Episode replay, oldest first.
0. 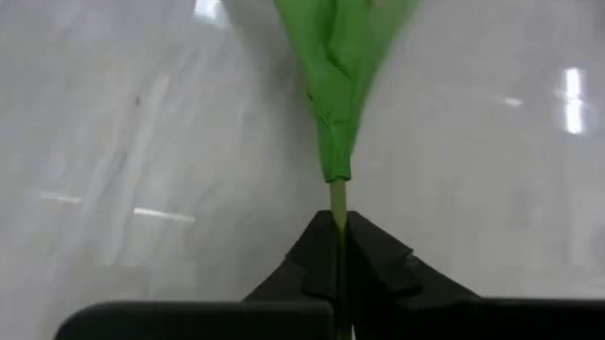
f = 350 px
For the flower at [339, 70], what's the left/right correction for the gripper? 2 mm right to line up with the flower at [339, 70].
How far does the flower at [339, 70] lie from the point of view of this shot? Looks like 111 mm.
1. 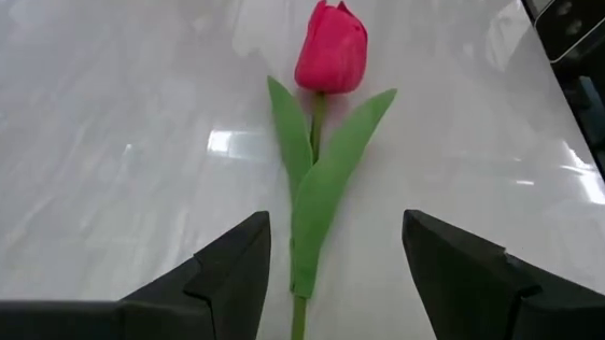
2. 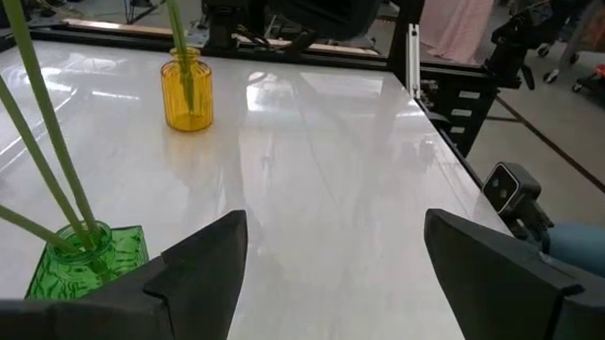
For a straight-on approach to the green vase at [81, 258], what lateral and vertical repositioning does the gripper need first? Roughly 127 mm left and 52 mm down.
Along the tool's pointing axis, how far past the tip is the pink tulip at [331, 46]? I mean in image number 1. 70 mm or so.
